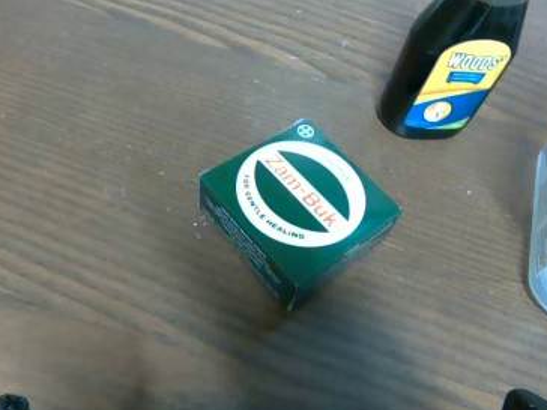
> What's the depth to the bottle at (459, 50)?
22.2 centimetres
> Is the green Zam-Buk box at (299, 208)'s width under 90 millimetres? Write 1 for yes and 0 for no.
1
